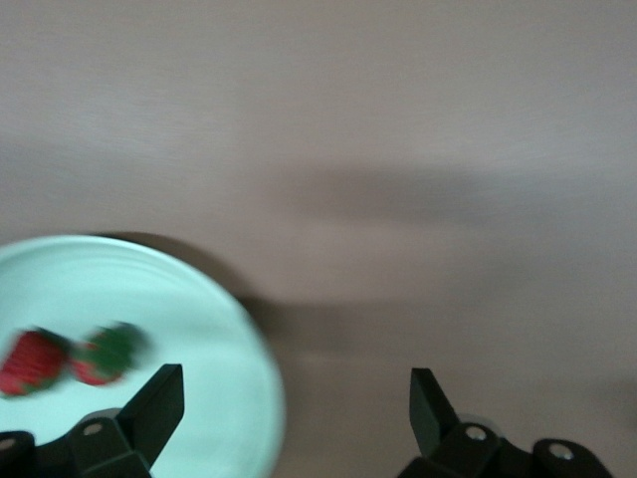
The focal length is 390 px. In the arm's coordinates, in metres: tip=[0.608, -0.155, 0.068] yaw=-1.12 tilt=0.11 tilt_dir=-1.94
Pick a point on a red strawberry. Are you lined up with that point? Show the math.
Red strawberry: pixel (34, 363)
Where the gripper would land: (295, 326)
Offset right in the picture ≈ -0.139 m
Offset up in the picture ≈ -0.004 m
Picture right, in the arm's axes = (cos(yaw), sin(yaw)) = (cos(-1.12), sin(-1.12)) = (0.436, -0.900)
Picture up, in the arm's axes = (-sin(yaw), cos(yaw)) = (0.900, 0.436)
Move = offset right × picture right + offset up × picture up = -0.139 × (0.436, -0.900) + (-0.004) × (0.900, 0.436) = (-0.064, 0.123) m
New position = tip + move = (0.608, -0.155) + (-0.064, 0.123) = (0.544, -0.032) m
Distance to move = √((-0.064)² + 0.123²) = 0.139 m
Lined up (within 0.02 m)? 0.139 ≥ 0.02, so no
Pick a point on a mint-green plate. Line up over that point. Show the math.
Mint-green plate: pixel (70, 286)
Where the gripper would land: (295, 326)
Offset right in the picture ≈ -0.125 m
Offset up in the picture ≈ 0.033 m
Picture right, in the arm's axes = (cos(yaw), sin(yaw)) = (cos(-1.12), sin(-1.12)) = (0.436, -0.900)
Picture up, in the arm's axes = (-sin(yaw), cos(yaw)) = (0.900, 0.436)
Move = offset right × picture right + offset up × picture up = -0.125 × (0.436, -0.900) + 0.033 × (0.900, 0.436) = (-0.025, 0.127) m
New position = tip + move = (0.608, -0.155) + (-0.025, 0.127) = (0.583, -0.028) m
Distance to move = √((-0.025)² + 0.127²) = 0.129 m
Lined up before moving (within 0.02 m)? 0.129 ≥ 0.02, so no
